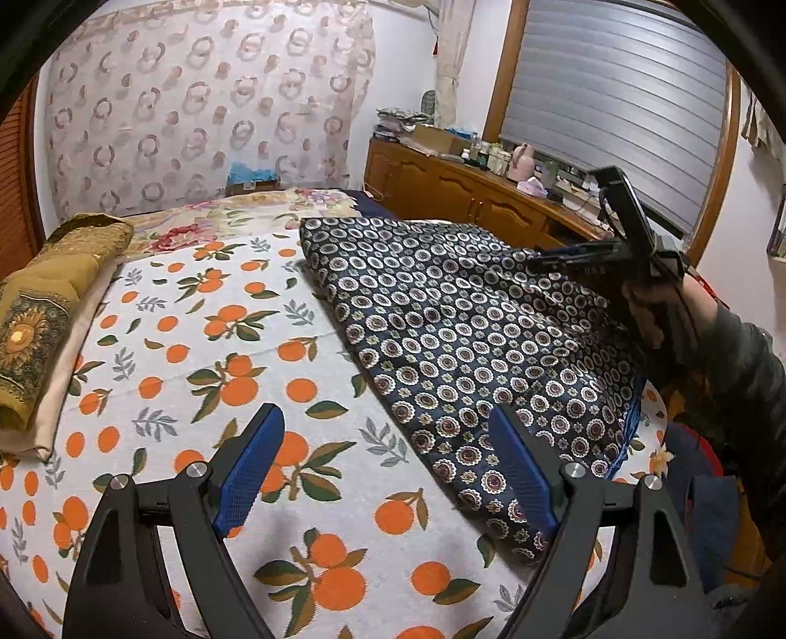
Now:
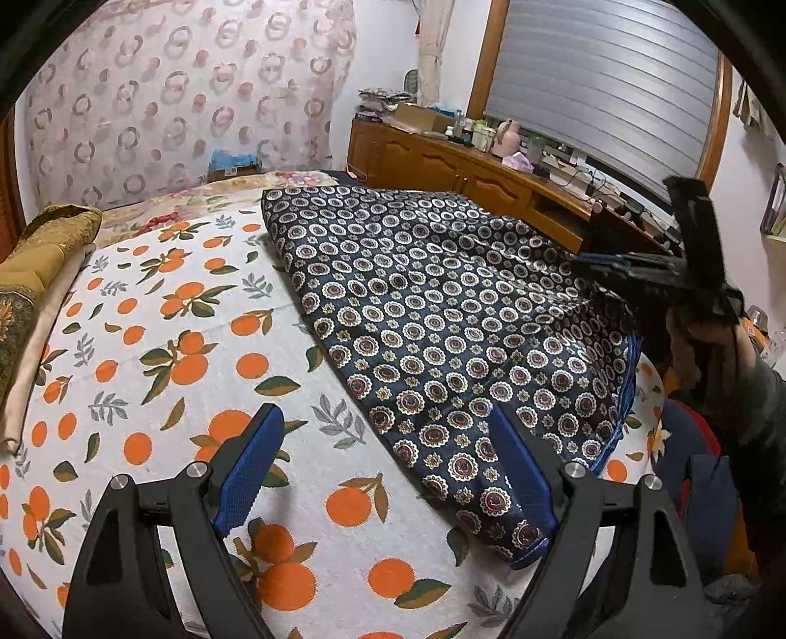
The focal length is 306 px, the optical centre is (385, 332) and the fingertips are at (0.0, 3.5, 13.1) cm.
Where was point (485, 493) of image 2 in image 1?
[512, 503]
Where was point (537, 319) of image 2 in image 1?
[555, 352]
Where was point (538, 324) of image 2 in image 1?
[555, 356]
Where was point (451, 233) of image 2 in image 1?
[478, 269]
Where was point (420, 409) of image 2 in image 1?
[456, 432]
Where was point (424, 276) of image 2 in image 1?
[455, 310]
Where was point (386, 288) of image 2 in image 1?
[422, 321]
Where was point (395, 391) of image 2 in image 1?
[435, 416]
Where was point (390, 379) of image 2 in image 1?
[430, 406]
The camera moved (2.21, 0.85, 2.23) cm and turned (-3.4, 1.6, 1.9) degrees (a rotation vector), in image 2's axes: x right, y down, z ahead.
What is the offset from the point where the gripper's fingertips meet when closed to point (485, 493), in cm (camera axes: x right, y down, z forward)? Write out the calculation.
Same point in image 1: (512, 503)
Lens distortion: too large to triangulate
Depth by eye: about 12.6 cm
Right of the camera: about 4.8 cm
Down from the camera: about 7.7 cm
From the fingertips = (right, down, depth) - fingertips = (4.8, 7.7, 12.6) - (0.0, 3.5, 13.1) = (4.8, 4.2, -0.5) cm
If I closed now, would that point be between the fingertips? no
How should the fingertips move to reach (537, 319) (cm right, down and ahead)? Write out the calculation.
Same point in image 1: (555, 352)
Lens distortion: too large to triangulate
Depth by eye: about 22.5 cm
Right of the camera: about 12.3 cm
Down from the camera: about -1.0 cm
From the fingertips = (right, down, depth) - fingertips = (12.3, -1.0, 22.5) - (0.0, 3.5, 13.1) = (12.3, -4.5, 9.4) cm
If I closed now, would that point be between the fingertips? no
